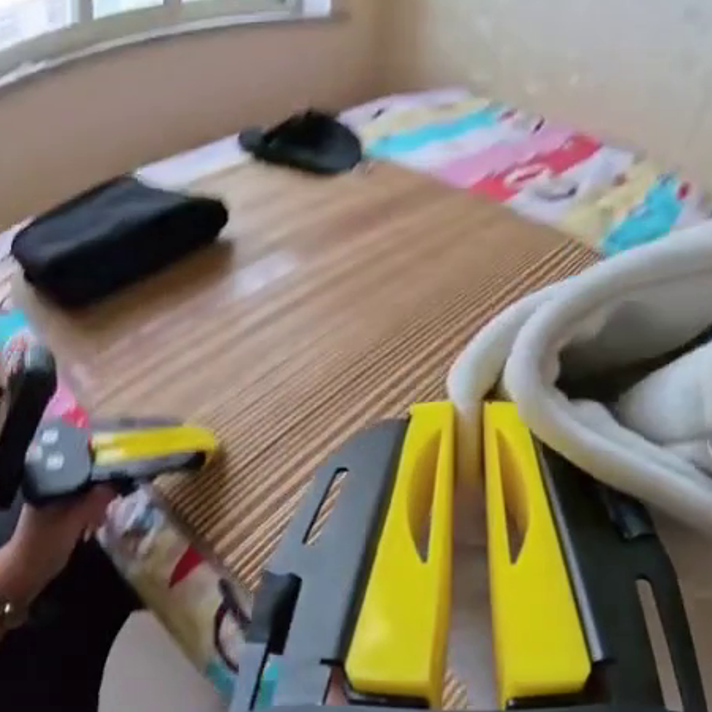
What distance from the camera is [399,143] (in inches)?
49.33

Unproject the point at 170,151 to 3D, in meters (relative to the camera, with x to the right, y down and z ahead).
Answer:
(-0.708, -0.750, 1.532)

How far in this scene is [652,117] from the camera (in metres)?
1.256

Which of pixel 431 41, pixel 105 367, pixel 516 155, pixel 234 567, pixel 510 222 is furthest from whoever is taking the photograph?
pixel 431 41

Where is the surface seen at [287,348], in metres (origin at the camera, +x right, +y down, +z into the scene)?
(-0.091, -0.010, 0.592)

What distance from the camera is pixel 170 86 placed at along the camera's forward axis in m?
1.414

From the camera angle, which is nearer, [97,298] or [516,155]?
[97,298]

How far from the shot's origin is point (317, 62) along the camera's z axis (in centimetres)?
173.1

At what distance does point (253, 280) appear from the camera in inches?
28.16

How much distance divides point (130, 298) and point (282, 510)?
462 millimetres

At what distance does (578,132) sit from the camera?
1495 millimetres

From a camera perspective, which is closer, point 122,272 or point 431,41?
point 122,272

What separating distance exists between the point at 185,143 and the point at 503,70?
4.142 feet

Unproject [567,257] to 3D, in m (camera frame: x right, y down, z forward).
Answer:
(0.406, -0.207, 0.803)

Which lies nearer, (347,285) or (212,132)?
(347,285)

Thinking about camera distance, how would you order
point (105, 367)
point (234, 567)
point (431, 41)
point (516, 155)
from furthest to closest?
point (431, 41) > point (516, 155) > point (105, 367) > point (234, 567)

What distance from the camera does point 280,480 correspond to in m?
0.451

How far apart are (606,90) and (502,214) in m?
0.992

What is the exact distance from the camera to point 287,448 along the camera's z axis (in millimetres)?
480

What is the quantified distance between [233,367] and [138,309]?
0.743ft

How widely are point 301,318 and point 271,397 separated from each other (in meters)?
0.150

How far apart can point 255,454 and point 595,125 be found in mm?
1710

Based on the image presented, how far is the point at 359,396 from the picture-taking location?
53.4 centimetres
